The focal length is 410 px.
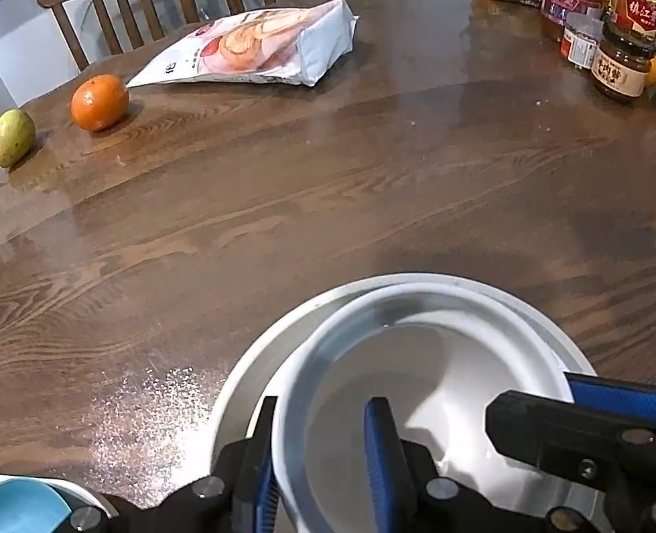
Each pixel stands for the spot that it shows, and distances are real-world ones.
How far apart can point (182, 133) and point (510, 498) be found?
34.6 cm

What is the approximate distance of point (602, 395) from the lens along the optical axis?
0.306ft

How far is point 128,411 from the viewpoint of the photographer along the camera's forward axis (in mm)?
190

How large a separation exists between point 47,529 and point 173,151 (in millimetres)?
286

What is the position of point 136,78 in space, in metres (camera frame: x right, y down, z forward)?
(-0.211, -0.214, 0.388)

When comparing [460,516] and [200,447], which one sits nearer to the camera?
[460,516]

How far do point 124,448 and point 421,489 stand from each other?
169 mm

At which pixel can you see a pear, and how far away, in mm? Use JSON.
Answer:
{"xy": [13, 137], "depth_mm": 336}

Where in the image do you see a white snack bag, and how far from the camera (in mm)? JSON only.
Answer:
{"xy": [257, 46], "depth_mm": 312}

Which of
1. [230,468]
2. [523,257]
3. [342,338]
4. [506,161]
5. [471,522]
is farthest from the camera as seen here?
[506,161]

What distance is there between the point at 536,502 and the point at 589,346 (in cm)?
12.4

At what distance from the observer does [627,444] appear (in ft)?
0.192

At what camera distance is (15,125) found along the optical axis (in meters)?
0.336

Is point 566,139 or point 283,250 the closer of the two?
point 283,250

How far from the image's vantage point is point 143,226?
0.880 ft

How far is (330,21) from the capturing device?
31.7 centimetres

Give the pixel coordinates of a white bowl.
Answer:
(398, 405)

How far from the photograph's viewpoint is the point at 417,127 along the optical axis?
0.982 ft

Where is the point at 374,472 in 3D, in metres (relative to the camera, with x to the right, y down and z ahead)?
(0.011, 0.048, 0.088)

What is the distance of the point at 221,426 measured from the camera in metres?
0.125

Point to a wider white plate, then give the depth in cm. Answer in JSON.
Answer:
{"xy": [237, 405], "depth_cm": 13.0}

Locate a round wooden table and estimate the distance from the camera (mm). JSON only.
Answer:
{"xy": [264, 217], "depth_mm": 258}
